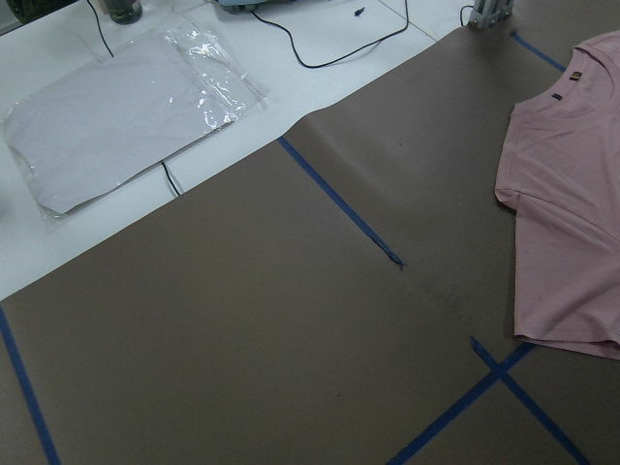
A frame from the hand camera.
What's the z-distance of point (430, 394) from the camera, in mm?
Roughly 451 millimeters.
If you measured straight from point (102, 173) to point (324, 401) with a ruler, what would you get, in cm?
About 53.5 centimeters apart.
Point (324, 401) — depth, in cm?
About 45.4 centimeters from the camera.
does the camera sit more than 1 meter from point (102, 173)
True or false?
False.
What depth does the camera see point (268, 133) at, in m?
Looks like 0.769 meters.
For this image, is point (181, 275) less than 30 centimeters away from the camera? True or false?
False.
